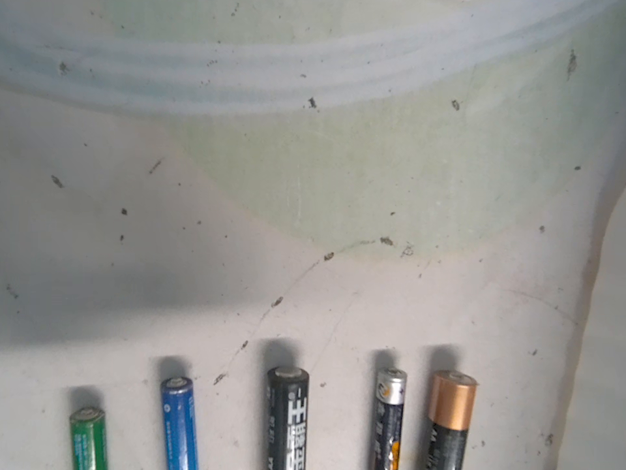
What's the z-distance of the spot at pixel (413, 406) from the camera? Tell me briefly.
Roughly 16.4 cm.

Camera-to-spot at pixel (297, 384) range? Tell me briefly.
Estimated at 13.6 cm.

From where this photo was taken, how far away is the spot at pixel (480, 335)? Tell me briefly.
17.0 cm.

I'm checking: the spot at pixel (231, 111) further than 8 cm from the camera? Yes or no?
Yes

